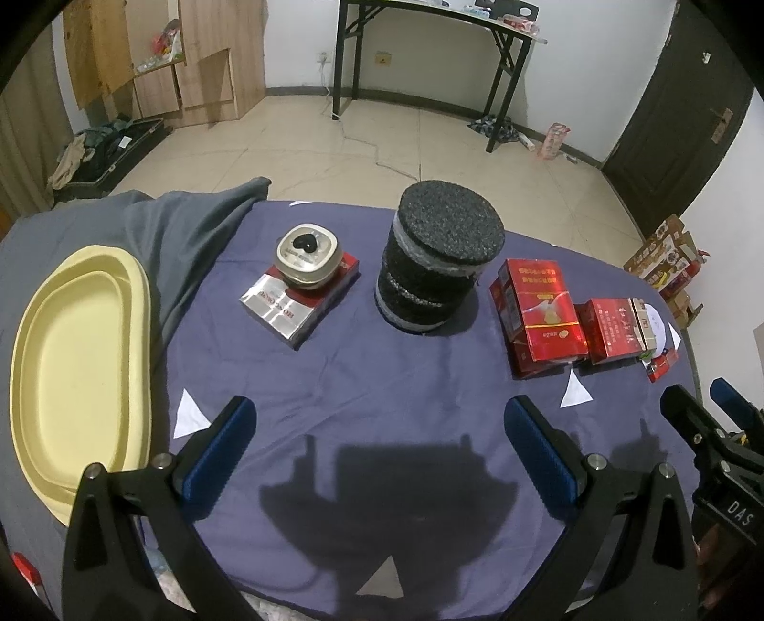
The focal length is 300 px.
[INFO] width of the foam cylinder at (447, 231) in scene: 5.8 centimeters.
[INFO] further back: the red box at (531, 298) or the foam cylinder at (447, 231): The red box.
